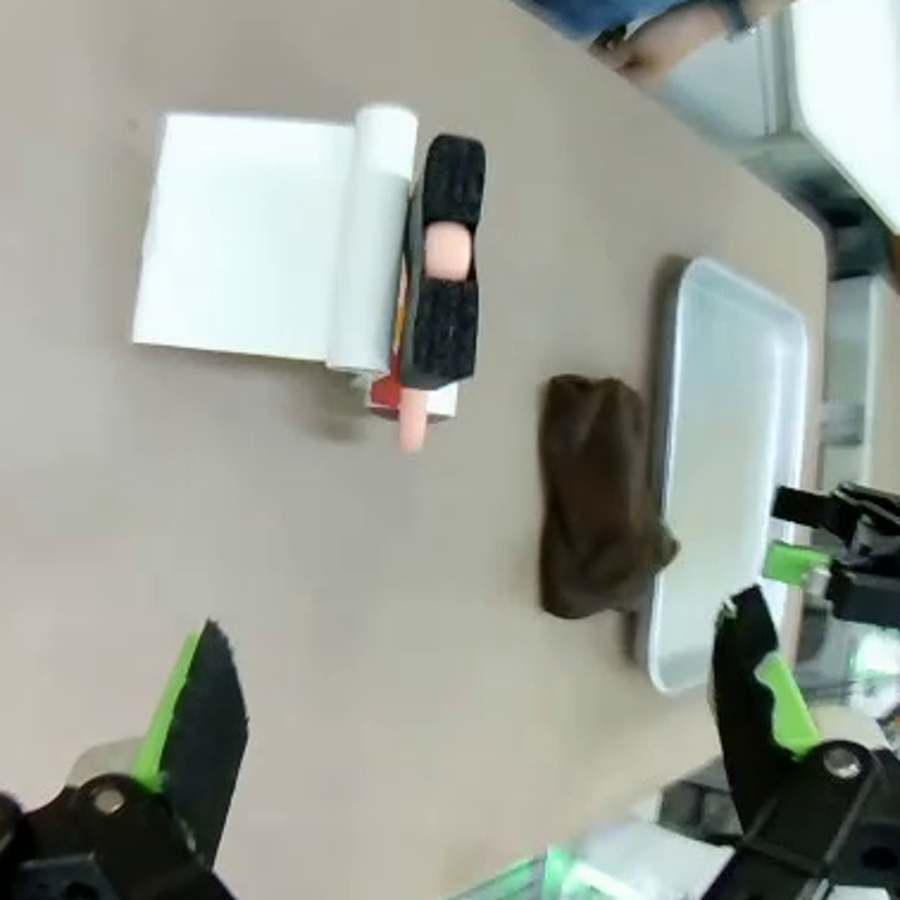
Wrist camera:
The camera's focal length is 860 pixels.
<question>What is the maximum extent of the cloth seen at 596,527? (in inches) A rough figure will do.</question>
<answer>roughly 6 in</answer>
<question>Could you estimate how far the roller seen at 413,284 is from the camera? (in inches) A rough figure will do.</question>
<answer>roughly 11 in</answer>
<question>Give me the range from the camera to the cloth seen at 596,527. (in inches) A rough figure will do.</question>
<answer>roughly 22 in</answer>
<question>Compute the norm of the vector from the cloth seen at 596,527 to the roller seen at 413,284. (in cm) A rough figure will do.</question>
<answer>roughly 32 cm</answer>
